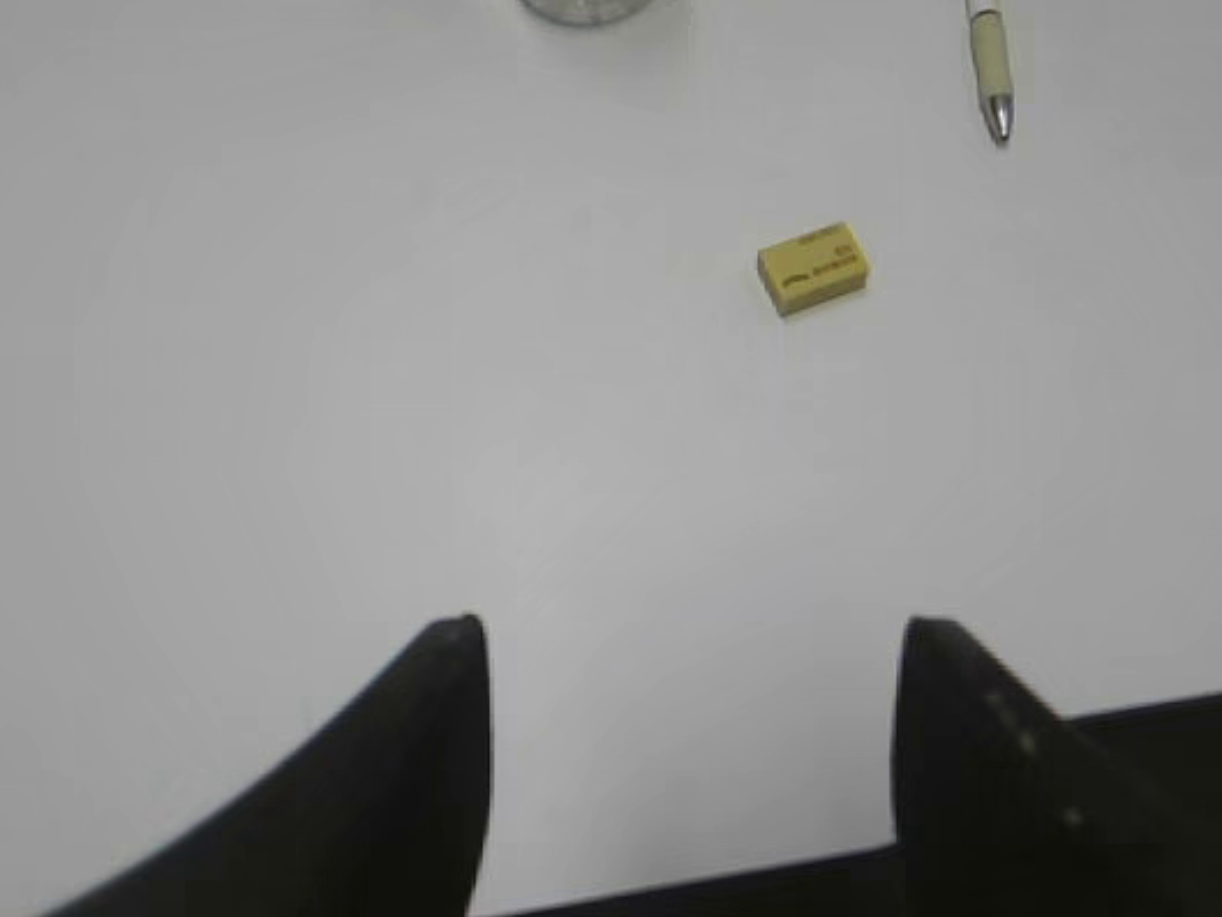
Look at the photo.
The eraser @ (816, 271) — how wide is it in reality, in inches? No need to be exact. Around 1 inch, I'd say.
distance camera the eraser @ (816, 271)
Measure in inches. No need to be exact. Looks like 15 inches.
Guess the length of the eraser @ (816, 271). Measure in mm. Maybe 35 millimeters.
